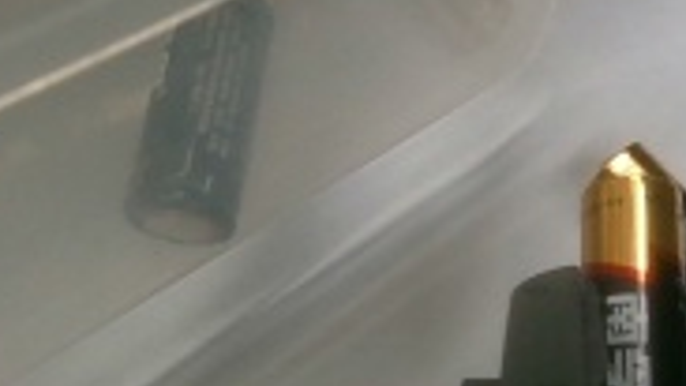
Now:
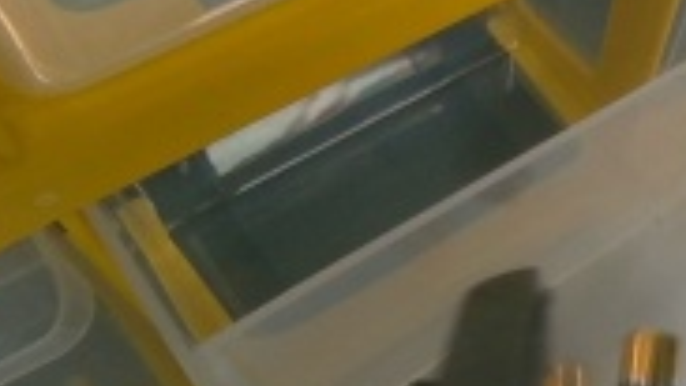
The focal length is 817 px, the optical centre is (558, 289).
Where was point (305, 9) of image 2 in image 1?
out of view
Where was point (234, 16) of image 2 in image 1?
out of view
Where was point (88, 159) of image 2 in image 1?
out of view
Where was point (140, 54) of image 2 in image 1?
out of view
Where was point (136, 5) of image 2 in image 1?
out of view
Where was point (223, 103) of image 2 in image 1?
out of view
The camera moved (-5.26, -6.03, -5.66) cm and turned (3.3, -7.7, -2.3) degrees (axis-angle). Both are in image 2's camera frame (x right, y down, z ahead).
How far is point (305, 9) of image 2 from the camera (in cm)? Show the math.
Match in image 1: out of view, so can't triangulate
Estimated depth ≈ 11.1 cm
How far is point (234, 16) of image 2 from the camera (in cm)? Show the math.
Match in image 1: out of view, so can't triangulate
Estimated depth ≈ 10.8 cm
